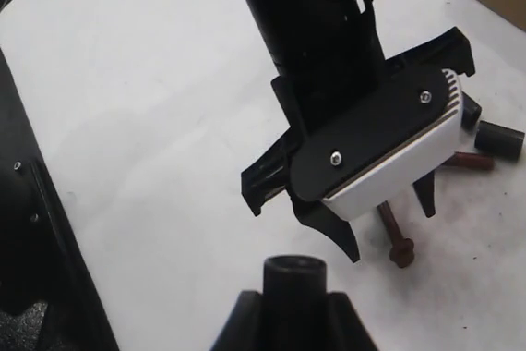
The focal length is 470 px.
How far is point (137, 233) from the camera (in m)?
0.420
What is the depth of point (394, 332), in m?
0.323
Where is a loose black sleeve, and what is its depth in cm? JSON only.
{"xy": [498, 136], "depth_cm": 35.2}
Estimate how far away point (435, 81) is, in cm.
18.1
